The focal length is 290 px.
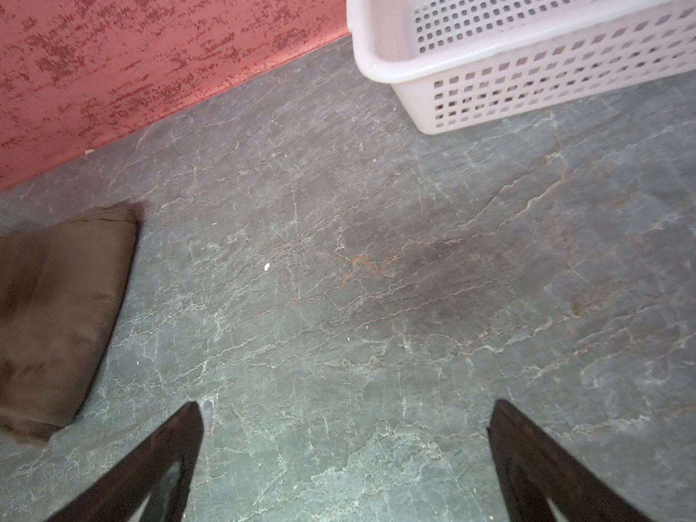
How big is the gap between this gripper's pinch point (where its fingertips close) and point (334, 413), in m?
0.15

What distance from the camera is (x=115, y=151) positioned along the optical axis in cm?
46.7

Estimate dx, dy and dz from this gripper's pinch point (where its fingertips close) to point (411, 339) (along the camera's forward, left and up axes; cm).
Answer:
(13.6, -5.2, -0.9)

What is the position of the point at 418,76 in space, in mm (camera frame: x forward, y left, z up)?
(184, -45, 109)

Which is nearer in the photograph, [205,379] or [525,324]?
[525,324]

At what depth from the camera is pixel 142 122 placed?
0.47m

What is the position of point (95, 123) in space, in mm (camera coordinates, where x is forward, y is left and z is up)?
(478, 424, 217)

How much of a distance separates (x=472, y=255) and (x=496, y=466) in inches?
6.65

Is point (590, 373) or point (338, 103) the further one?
point (338, 103)

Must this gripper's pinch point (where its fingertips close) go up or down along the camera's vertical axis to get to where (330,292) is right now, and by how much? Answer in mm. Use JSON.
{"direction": "up", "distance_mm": 22}

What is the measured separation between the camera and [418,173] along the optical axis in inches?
10.91

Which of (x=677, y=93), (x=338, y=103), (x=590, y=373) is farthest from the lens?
(x=338, y=103)

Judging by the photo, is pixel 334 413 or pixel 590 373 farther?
pixel 334 413

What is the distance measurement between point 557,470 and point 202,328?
11.91 inches

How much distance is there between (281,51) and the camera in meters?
0.41

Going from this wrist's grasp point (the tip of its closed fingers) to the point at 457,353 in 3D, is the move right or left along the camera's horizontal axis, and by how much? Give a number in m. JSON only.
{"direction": "right", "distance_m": 0.083}

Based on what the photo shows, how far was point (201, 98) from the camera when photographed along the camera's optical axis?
1.440 ft

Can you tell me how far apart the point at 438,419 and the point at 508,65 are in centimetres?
23.0

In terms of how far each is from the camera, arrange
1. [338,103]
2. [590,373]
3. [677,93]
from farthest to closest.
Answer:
[338,103] > [677,93] > [590,373]

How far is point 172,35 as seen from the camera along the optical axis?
0.38m

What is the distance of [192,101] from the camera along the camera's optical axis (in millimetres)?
444

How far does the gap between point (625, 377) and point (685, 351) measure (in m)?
0.04

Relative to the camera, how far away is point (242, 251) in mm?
315

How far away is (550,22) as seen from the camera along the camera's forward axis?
0.16 metres

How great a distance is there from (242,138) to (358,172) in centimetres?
17.9

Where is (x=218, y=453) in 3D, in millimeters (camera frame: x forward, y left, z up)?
(250, 110, -153)

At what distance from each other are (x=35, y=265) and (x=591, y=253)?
66.2cm
